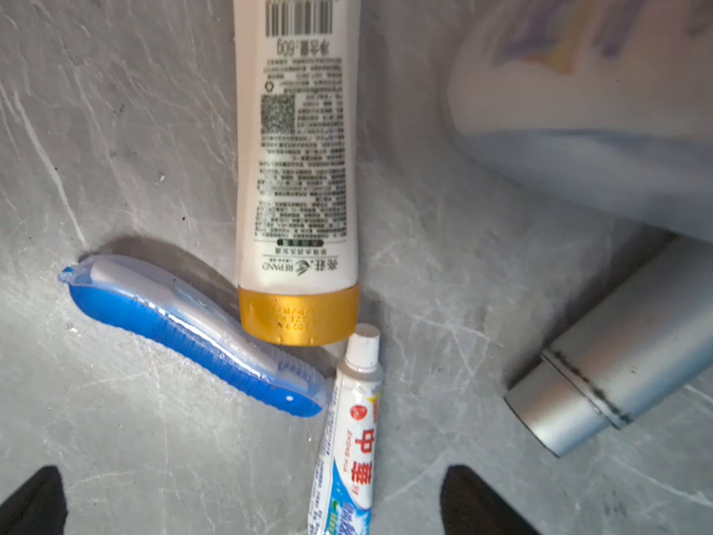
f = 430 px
- So how far away from us is pixel x=267, y=425 in this picture, in centimeters? Answer in JSON.
- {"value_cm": 18.1}
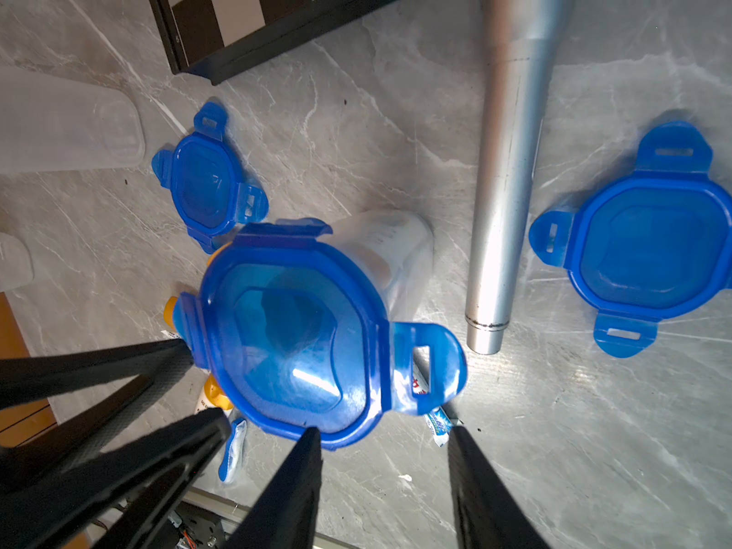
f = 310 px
- So how far away from us is pixel x=109, y=270 in this picture, in centimeters? Answer in JSON.
- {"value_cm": 39.5}
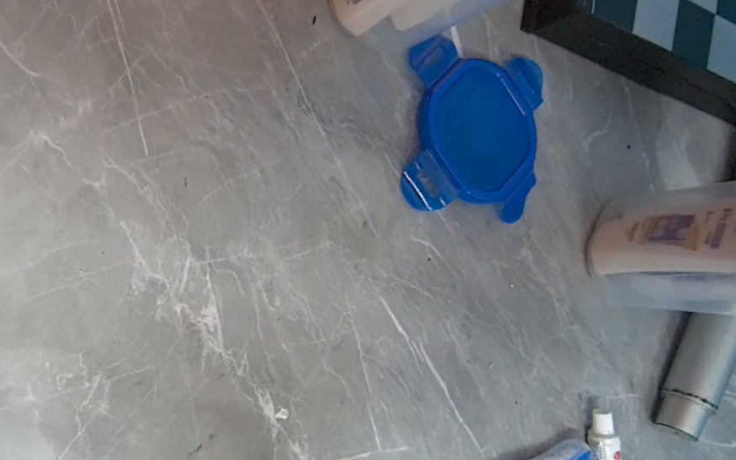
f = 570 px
- So how far away from us is pixel x=53, y=11 in this picture, in centimeters? Answer in JSON.
- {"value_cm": 25.8}
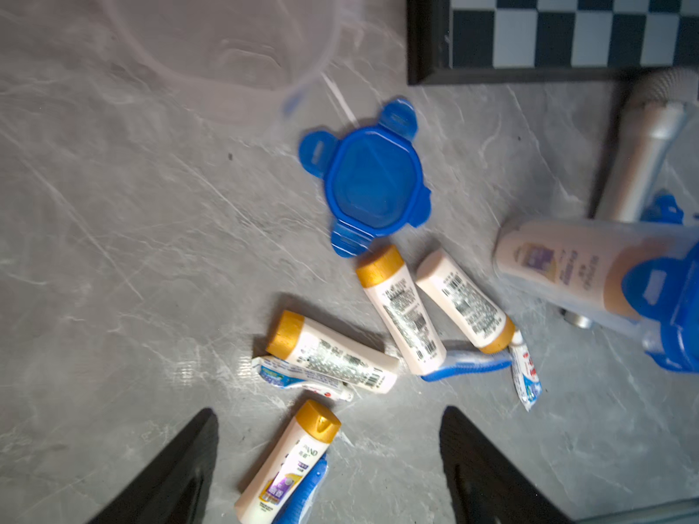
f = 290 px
- So how far away from us is pixel x=432, y=484 in this picture, in centimeters? Answer in JSON.
- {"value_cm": 35.3}
